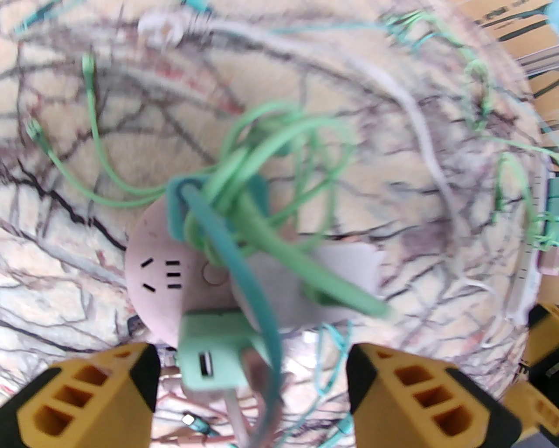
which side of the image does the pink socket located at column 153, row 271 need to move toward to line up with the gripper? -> right
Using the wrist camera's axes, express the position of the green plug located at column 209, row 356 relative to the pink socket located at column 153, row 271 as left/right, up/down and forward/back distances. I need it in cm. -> 3.6 right, then 2.8 down, then 3.8 back
